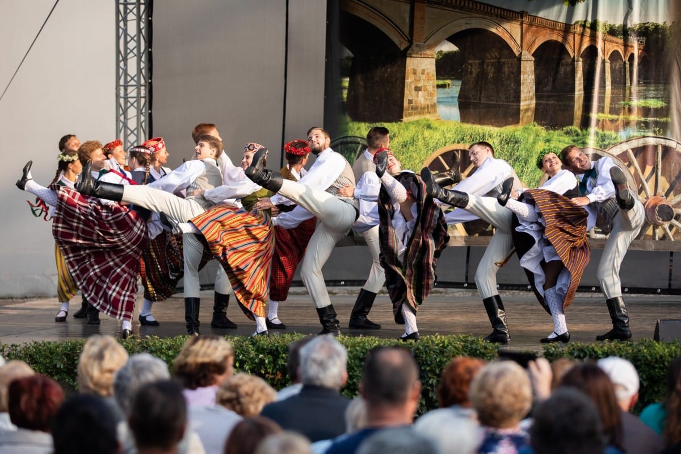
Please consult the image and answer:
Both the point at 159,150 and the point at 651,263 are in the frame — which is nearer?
the point at 159,150

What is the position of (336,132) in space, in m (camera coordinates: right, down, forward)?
(-0.04, -1.01, 19.79)

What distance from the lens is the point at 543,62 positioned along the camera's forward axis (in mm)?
19436

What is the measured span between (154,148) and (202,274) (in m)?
4.35

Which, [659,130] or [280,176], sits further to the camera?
[659,130]

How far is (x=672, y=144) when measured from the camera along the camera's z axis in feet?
62.7

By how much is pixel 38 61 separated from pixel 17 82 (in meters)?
0.32

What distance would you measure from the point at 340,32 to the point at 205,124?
4.67 metres

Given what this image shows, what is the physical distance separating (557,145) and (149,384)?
46.7 feet

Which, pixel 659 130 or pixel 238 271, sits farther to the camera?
pixel 659 130

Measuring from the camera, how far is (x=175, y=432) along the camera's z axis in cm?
538

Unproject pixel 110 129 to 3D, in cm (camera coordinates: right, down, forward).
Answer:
(-234, -99, 1900)

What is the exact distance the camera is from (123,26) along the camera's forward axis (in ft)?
61.9

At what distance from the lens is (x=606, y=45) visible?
1917 cm

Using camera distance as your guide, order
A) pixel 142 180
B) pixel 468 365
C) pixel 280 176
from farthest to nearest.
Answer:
pixel 142 180, pixel 280 176, pixel 468 365

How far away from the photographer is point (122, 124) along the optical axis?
18694 millimetres

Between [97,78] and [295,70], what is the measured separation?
2061 mm

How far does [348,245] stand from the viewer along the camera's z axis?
2007 cm

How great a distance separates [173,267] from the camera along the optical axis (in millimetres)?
15210

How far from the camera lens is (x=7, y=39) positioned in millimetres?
19853

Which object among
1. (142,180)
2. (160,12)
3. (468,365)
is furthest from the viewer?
(160,12)

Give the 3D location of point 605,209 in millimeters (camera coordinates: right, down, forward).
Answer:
(1922, -128, 13503)

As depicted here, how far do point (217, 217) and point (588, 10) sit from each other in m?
7.05
